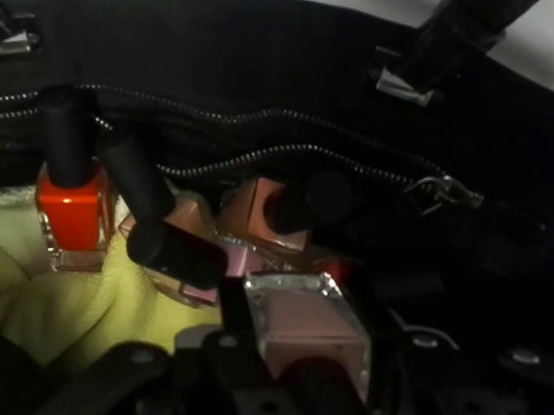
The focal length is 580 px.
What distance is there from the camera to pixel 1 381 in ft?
0.536

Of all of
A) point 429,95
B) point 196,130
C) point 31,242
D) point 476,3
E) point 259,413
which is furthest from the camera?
point 31,242

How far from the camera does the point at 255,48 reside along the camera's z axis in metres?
0.187

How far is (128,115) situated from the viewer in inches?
8.30

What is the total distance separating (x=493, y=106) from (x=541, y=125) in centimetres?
1.4

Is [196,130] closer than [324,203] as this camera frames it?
No

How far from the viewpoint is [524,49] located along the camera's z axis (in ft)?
0.768

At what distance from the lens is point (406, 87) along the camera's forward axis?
0.618 ft

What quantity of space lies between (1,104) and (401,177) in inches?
5.65

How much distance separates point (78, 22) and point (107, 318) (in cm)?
11.6

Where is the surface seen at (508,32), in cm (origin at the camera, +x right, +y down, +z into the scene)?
(8.3, -6.3, 23.2)

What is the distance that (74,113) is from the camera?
0.197 m

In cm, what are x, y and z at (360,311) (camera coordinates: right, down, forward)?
(2.1, 2.6, 15.2)

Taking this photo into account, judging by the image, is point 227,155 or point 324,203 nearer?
point 324,203

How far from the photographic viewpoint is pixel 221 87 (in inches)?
7.84

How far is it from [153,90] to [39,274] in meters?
0.105

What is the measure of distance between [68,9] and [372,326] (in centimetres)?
12.7

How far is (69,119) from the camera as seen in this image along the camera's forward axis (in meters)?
0.197

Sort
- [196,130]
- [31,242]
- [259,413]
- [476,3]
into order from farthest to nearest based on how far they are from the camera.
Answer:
[31,242] → [196,130] → [476,3] → [259,413]

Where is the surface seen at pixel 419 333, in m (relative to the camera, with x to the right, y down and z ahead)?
(0.031, 0.028, 0.136)

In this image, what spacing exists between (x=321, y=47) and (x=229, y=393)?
0.121 metres

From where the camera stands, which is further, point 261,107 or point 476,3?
point 261,107

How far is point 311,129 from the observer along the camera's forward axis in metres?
0.213
